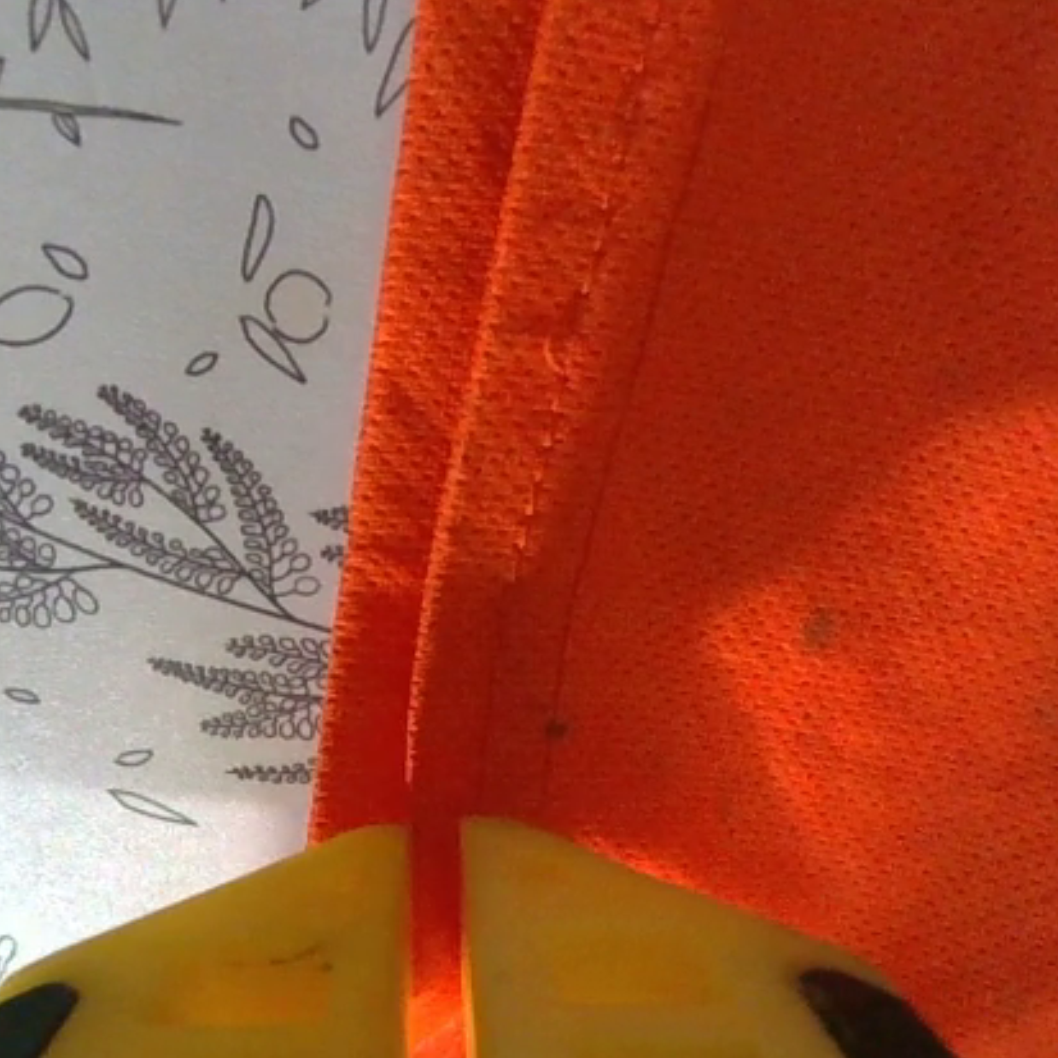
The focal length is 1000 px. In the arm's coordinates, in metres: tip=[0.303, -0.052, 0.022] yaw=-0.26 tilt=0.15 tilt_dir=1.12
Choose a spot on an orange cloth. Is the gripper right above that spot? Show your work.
Orange cloth: pixel (787, 557)
Spot straight below the gripper: (434, 823)
Gap right in the picture ≈ 0.033 m
Gap up in the picture ≈ 0.029 m
Picture right, in the arm's axes = (cos(yaw), sin(yaw)) = (cos(-0.26), sin(-0.26)) = (0.966, -0.257)
Picture up, in the arm's axes = (-sin(yaw), cos(yaw)) = (0.257, 0.966)
Move = gap right × picture right + gap up × picture up = 0.033 × (0.966, -0.257) + 0.029 × (0.257, 0.966) = (0.039, 0.020) m
Goal = tip + move = (0.303, -0.052) + (0.039, 0.020) = (0.342, -0.032) m
Length of the move = √(0.039² + 0.020²) = 0.044 m
Lined up (within 0.02 m)? 0.044 ≥ 0.02, so no
